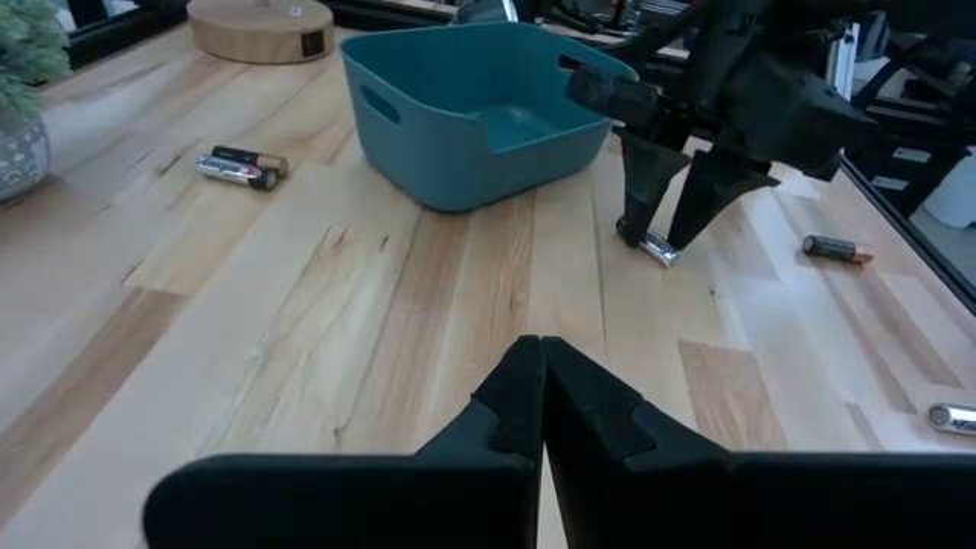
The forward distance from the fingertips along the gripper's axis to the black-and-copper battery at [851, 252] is 10.0 inches.
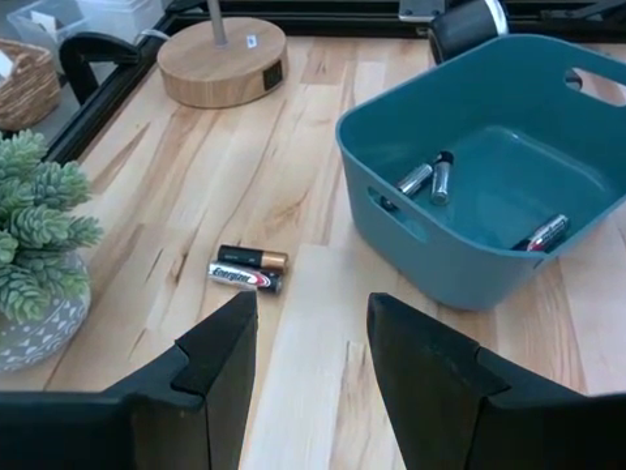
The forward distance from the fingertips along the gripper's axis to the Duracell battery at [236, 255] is 6.7 inches.
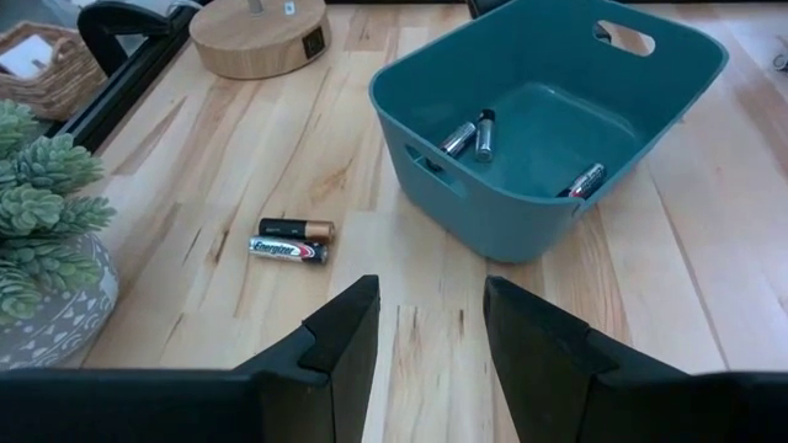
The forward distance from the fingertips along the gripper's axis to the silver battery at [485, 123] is 8.7 inches.
